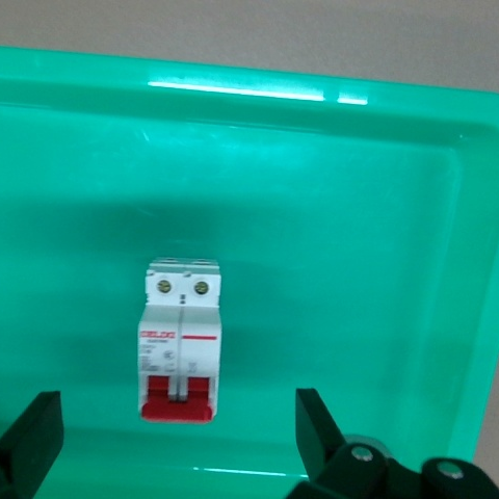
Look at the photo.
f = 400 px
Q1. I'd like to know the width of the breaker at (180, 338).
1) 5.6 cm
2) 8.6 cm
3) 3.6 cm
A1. 3

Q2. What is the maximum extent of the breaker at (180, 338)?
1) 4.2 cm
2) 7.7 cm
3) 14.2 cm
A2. 2

